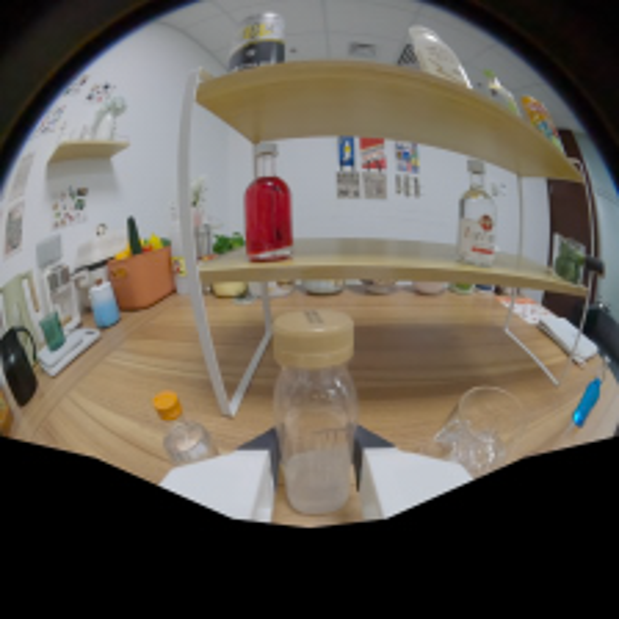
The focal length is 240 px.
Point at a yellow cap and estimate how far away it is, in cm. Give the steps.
Pixel: (313, 338)
Opposite edges: (274, 338), (352, 338)
Size in pixels = 352 - 274 = 78 px
Actual size ≈ 3.2 cm
Distance from the camera = focal length · actual size / size in pixels = 240 · 3.2 / 78 = 9.8 cm
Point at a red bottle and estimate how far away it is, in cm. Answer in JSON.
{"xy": [266, 197], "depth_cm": 16.3}
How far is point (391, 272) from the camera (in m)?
0.160
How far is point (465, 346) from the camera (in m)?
0.340
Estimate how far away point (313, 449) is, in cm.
10.2
